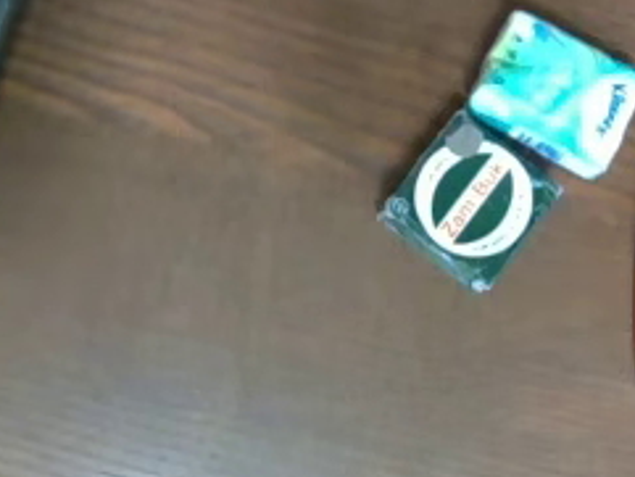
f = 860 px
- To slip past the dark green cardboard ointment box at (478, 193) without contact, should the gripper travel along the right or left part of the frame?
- left
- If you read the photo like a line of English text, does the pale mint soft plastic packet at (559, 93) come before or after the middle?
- after
